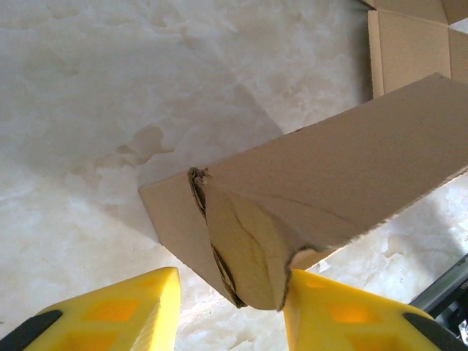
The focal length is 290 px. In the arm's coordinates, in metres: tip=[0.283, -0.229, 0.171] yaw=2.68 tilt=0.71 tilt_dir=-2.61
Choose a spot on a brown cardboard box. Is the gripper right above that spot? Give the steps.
Brown cardboard box: pixel (414, 45)
Where the gripper would land: (150, 240)
Error right in the picture ≈ 0.326 m
Error up in the picture ≈ 0.243 m
Picture right, in the arm's axes = (cos(yaw), sin(yaw)) = (cos(2.68), sin(2.68)) = (-0.895, 0.445)
Picture up, in the arm's axes = (-sin(yaw), cos(yaw)) = (-0.445, -0.895)
Move = error right × picture right + error up × picture up = 0.326 × (-0.895, 0.445) + 0.243 × (-0.445, -0.895) = (-0.400, -0.072) m
Target = tip + move = (0.283, -0.229) + (-0.400, -0.072) = (-0.117, -0.301) m
Distance to move = √((-0.400)² + (-0.072)²) = 0.406 m
Lined up (within 0.02 m)? 0.406 ≥ 0.02, so no
